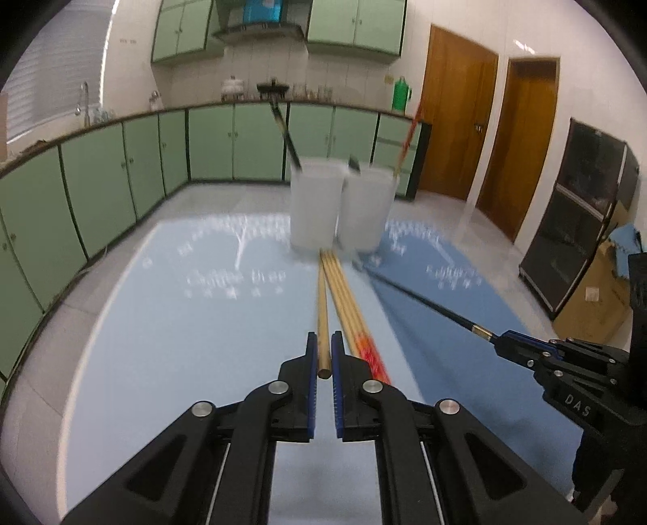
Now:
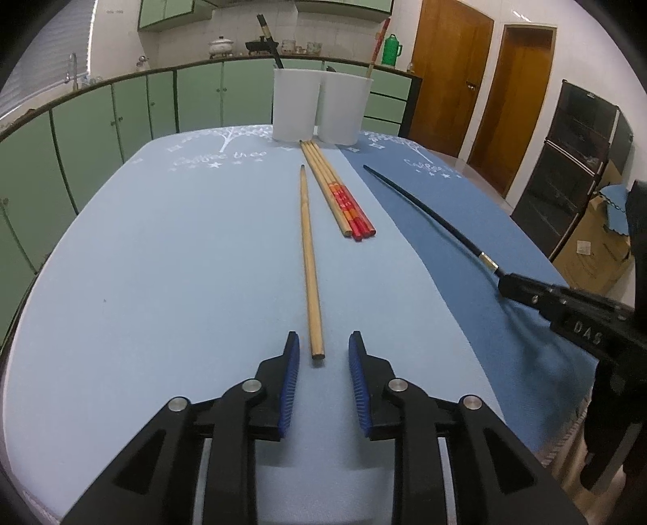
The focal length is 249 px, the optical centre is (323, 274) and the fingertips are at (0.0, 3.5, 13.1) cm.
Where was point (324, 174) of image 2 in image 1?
[348, 314]
